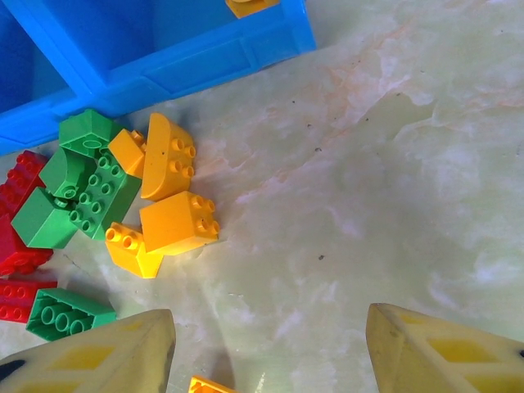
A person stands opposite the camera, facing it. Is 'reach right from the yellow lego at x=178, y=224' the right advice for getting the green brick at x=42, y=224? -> yes
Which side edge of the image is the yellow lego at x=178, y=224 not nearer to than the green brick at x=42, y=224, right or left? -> left
